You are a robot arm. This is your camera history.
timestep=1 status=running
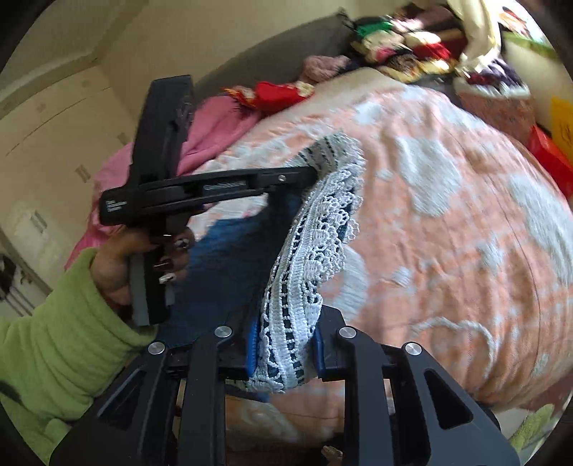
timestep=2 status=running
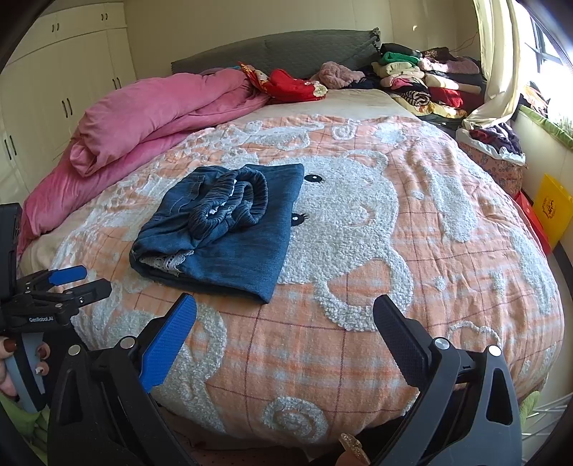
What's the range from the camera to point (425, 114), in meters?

1.138

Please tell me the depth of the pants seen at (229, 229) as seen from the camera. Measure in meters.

0.249

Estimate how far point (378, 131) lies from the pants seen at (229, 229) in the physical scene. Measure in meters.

0.489

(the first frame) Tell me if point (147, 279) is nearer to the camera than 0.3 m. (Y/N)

Y

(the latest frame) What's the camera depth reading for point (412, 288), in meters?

0.184

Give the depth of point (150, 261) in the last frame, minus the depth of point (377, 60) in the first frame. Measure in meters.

-0.855

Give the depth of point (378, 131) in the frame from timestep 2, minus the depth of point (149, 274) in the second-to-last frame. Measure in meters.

0.354

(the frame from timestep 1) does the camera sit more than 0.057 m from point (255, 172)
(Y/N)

Y

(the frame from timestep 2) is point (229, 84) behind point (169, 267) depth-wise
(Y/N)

Y

